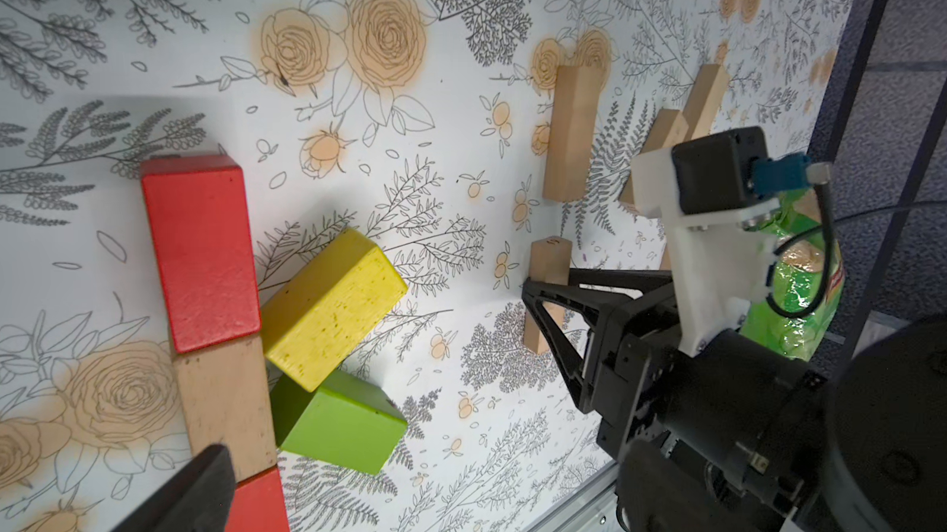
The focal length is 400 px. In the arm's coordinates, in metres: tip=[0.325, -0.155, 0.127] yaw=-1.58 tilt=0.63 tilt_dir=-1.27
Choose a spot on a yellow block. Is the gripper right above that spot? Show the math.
Yellow block: at (318, 317)
Spot straight below the gripper: (305, 323)
Gap right in the image ≈ 0.005 m
Gap up in the image ≈ 0.001 m
Image right, in the arm's axes = (cos(yaw), sin(yaw)) = (cos(-1.58), sin(-1.58)) = (-0.009, -1.000)
Image up, in the arm's axes = (-sin(yaw), cos(yaw)) = (1.000, -0.009)
Move = gap right × image right + gap up × image up = 0.005 × (-0.009, -1.000) + 0.001 × (1.000, -0.009) = (0.001, -0.005) m
Goal = tip + move = (0.325, -0.155) + (0.001, -0.005) = (0.326, -0.160) m
Distance to move = √(0.001² + (-0.005)²) = 0.005 m
Lined up (within 0.02 m)? 0.005 < 0.02, so yes
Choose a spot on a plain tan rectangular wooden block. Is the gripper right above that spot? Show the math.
Plain tan rectangular wooden block: at (579, 87)
Spot straight below the gripper: (305, 323)
Gap right in the image ≈ 0.171 m
Gap up in the image ≈ 0.087 m
Image right, in the arm's axes = (cos(yaw), sin(yaw)) = (cos(-1.58), sin(-1.58)) = (-0.009, -1.000)
Image up, in the arm's axes = (-sin(yaw), cos(yaw)) = (1.000, -0.009)
Move = gap right × image right + gap up × image up = 0.171 × (-0.009, -1.000) + 0.087 × (1.000, -0.009) = (0.085, -0.172) m
Goal = tip + move = (0.325, -0.155) + (0.085, -0.172) = (0.410, -0.327) m
Distance to move = √(0.085² + (-0.172)²) = 0.192 m
Lined up (within 0.02 m)? 0.192 ≥ 0.02, so no
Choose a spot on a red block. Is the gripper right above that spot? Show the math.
Red block: at (191, 186)
Spot straight below the gripper: (305, 323)
Gap right in the image ≈ -0.031 m
Gap up in the image ≈ 0.054 m
Image right, in the arm's axes = (cos(yaw), sin(yaw)) = (cos(-1.58), sin(-1.58)) = (-0.009, -1.000)
Image up, in the arm's axes = (-sin(yaw), cos(yaw)) = (1.000, -0.009)
Move = gap right × image right + gap up × image up = -0.031 × (-0.009, -1.000) + 0.054 × (1.000, -0.009) = (0.054, 0.031) m
Goal = tip + move = (0.325, -0.155) + (0.054, 0.031) = (0.379, -0.124) m
Distance to move = √(0.054² + 0.031²) = 0.062 m
Lined up (within 0.02 m)? 0.062 ≥ 0.02, so no
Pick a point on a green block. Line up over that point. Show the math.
Green block: at (341, 423)
Spot straight below the gripper: (305, 323)
Gap right in the image ≈ 0.013 m
Gap up in the image ≈ -0.052 m
Image right, in the arm's axes = (cos(yaw), sin(yaw)) = (cos(-1.58), sin(-1.58)) = (-0.009, -1.000)
Image up, in the arm's axes = (-sin(yaw), cos(yaw)) = (1.000, -0.009)
Move = gap right × image right + gap up × image up = 0.013 × (-0.009, -1.000) + (-0.052) × (1.000, -0.009) = (-0.052, -0.013) m
Goal = tip + move = (0.325, -0.155) + (-0.052, -0.013) = (0.273, -0.168) m
Distance to move = √((-0.052)² + (-0.013)²) = 0.054 m
Lined up before the move (within 0.02 m)? 0.054 ≥ 0.02, so no
